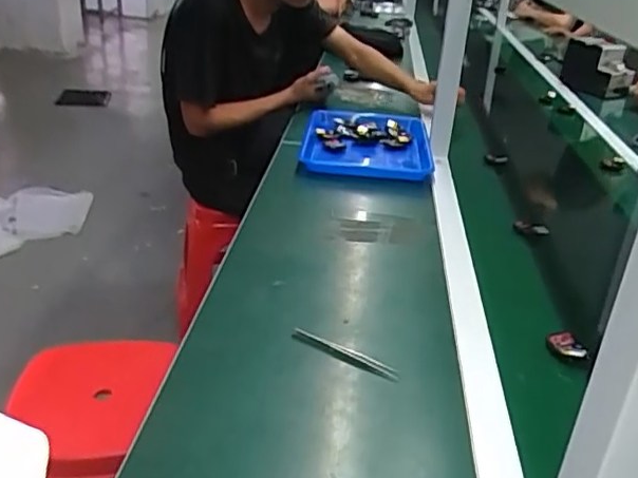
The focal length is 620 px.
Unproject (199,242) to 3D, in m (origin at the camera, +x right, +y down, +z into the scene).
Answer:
(-0.319, 0.008, 1.710)

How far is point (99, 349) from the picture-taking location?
1.069 metres

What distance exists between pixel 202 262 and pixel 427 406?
1217mm

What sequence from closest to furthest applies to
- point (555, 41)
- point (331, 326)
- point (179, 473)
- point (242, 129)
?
1. point (179, 473)
2. point (331, 326)
3. point (242, 129)
4. point (555, 41)

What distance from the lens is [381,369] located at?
641 millimetres

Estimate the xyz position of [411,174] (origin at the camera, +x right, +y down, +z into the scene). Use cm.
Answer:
(16.0, -11.1, 106.7)

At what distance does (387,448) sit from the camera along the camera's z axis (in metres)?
0.559

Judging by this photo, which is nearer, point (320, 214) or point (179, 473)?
point (179, 473)

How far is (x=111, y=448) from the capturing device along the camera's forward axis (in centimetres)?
93.4

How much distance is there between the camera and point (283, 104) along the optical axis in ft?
4.807

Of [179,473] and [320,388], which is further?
[320,388]

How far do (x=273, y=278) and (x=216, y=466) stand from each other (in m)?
0.293

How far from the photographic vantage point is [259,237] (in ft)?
2.780

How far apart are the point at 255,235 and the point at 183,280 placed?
977mm

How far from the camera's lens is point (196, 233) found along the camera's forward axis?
1702 mm

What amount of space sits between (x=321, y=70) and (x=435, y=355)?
2.798 feet

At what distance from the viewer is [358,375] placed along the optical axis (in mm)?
639

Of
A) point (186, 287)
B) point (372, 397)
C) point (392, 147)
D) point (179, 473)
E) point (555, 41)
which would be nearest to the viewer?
point (179, 473)

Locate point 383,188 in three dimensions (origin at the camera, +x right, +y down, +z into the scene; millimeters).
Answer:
(110, -86, 1051)

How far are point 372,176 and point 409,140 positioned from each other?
7.11 inches

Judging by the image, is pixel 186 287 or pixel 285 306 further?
pixel 186 287

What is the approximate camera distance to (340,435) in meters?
0.570

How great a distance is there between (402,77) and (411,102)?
0.068 m
